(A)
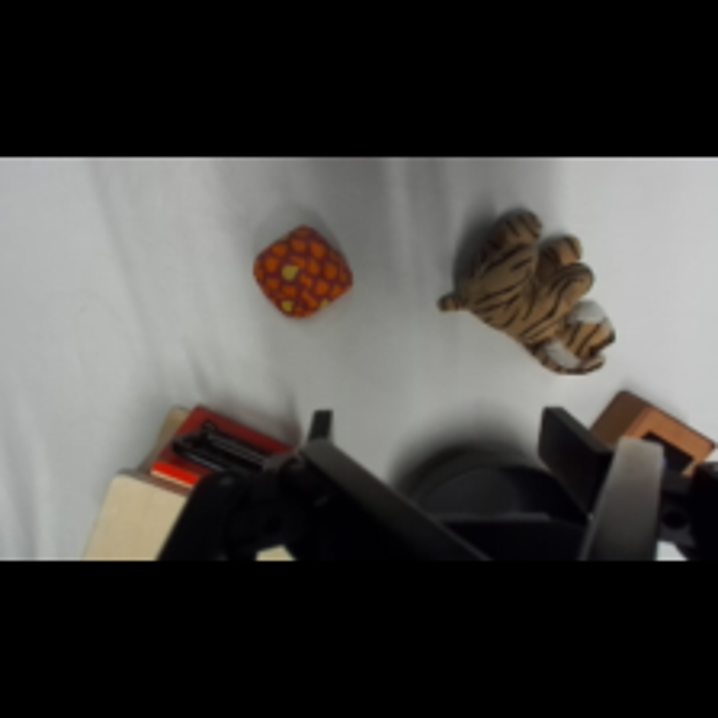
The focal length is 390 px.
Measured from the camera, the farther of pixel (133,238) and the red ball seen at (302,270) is pixel (133,238).
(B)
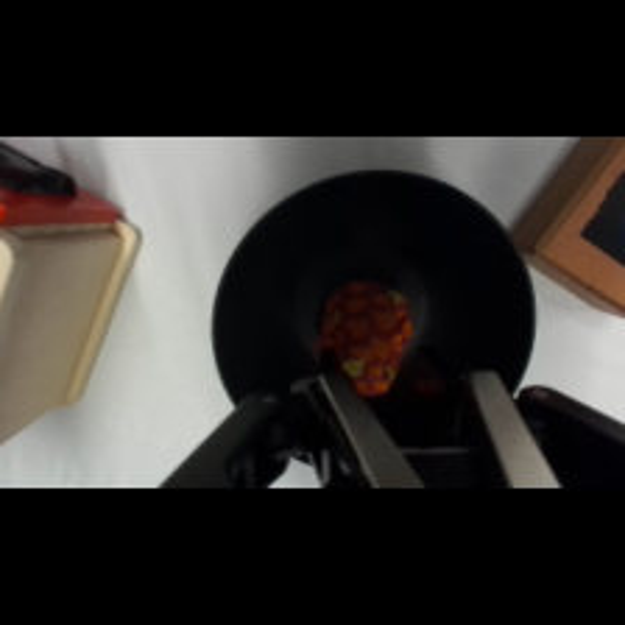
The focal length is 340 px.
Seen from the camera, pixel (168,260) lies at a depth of 9.3 inches.
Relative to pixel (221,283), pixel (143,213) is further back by 2.0 inches.
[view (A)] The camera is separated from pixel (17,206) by 11.6 inches.
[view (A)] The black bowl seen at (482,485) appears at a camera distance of 15.4 inches.
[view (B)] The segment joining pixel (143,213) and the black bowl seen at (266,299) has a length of 4.1 inches.
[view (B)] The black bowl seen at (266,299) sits 8.6 inches from the camera.
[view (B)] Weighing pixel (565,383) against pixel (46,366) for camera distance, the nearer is pixel (46,366).
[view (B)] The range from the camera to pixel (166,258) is 9.3 inches.
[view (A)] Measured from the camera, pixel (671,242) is 13.2 inches away.
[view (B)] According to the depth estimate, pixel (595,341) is 9.7 inches from the camera.
